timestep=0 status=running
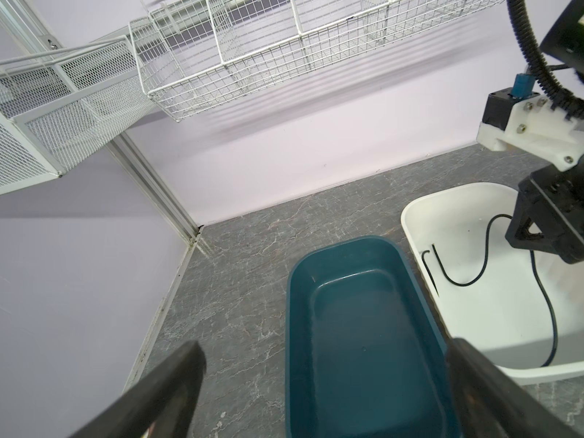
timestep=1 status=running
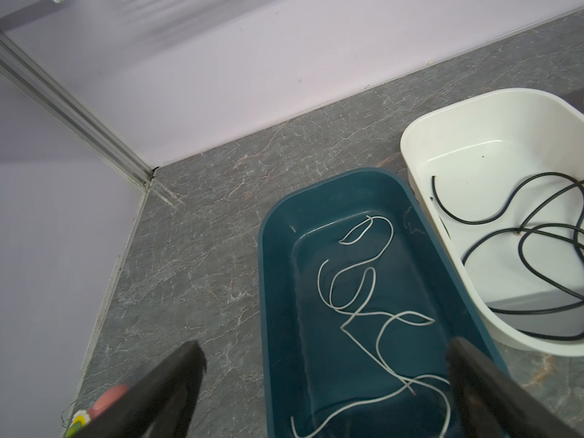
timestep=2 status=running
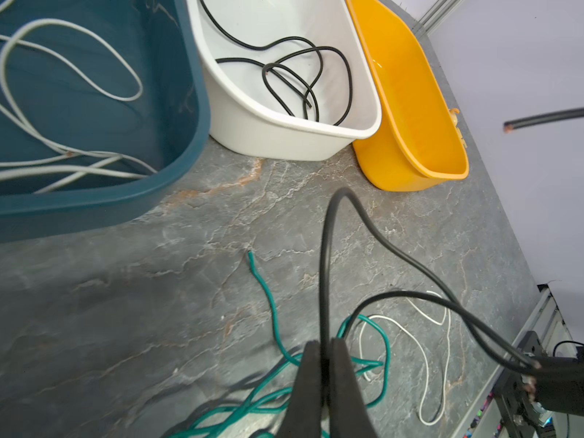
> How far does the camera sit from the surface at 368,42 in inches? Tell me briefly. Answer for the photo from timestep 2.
Approximately 14.1 in.
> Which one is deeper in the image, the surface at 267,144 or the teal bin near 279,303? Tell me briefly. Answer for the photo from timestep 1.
Probably the surface at 267,144.
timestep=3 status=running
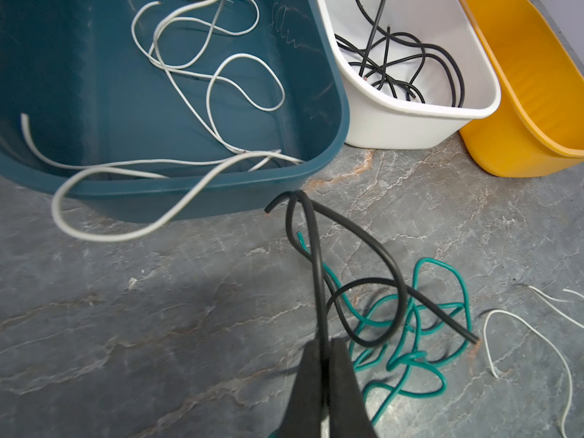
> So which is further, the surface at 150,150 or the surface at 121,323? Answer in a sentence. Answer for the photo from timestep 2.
I think the surface at 150,150.
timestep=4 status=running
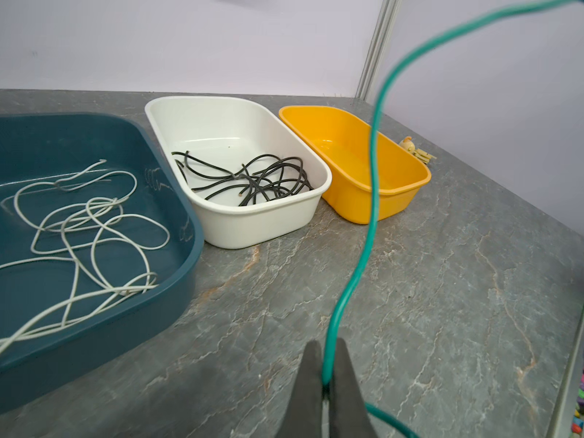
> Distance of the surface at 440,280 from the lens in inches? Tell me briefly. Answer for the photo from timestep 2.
About 11.1 in from the camera.
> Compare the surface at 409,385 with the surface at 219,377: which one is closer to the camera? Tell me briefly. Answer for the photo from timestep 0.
Should be the surface at 409,385.
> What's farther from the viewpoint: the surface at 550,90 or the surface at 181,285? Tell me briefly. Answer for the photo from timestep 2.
The surface at 550,90.
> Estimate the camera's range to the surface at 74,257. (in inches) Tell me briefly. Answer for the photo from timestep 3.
5.9 in or so.
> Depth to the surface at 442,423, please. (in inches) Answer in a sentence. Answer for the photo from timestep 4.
I'd estimate 7.2 in.
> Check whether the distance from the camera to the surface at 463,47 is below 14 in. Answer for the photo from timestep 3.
Yes
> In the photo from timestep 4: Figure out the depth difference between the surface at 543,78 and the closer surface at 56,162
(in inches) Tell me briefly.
Around 6.8 in deeper.
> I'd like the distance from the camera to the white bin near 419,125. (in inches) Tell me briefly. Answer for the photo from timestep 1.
Around 10.9 in.
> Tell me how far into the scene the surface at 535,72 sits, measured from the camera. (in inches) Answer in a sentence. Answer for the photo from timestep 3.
That's 11.4 in.
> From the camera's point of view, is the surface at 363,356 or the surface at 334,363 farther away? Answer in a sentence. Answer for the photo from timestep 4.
That's the surface at 363,356.
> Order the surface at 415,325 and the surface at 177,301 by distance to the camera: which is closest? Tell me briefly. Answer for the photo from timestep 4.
the surface at 177,301
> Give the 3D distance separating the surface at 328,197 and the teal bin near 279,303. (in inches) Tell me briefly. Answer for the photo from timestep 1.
Roughly 4.9 in in a straight line.
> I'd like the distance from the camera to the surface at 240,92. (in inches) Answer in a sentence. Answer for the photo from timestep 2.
The surface at 240,92 sits about 5.7 in away.
